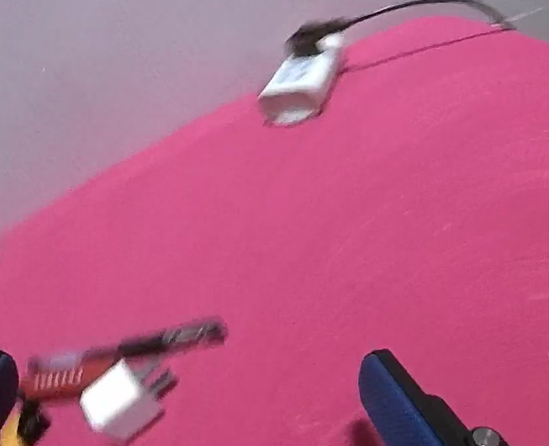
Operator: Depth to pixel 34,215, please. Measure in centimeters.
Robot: 43.0 cm.
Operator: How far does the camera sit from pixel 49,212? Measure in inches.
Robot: 16.4 in.
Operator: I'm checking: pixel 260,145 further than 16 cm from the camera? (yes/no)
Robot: Yes.
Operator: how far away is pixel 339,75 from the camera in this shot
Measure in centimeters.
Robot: 38.5 cm.
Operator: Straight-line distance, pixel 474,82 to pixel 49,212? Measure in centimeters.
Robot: 45.3 cm.
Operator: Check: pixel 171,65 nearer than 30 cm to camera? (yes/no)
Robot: No.
